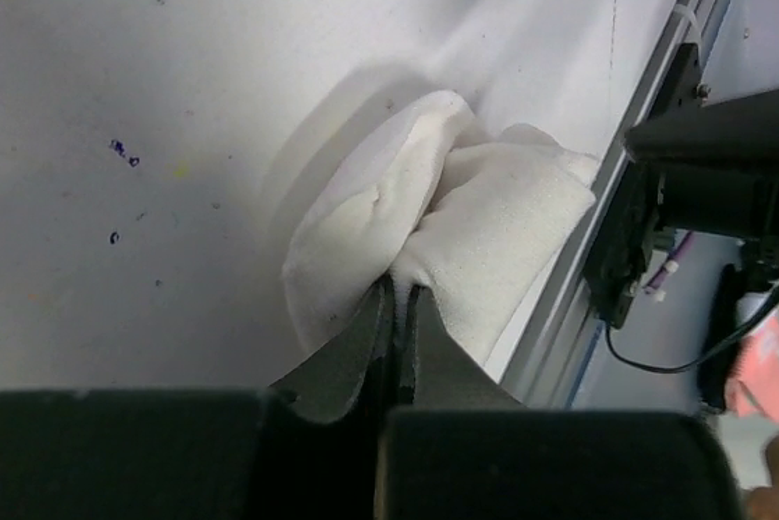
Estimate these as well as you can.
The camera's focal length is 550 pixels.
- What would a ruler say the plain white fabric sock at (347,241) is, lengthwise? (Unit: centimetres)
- Around 7.7 centimetres, longest side.
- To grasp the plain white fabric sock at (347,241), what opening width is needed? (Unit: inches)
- I'd say 0.9 inches.
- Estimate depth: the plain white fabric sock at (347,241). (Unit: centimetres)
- Looks like 13.8 centimetres.
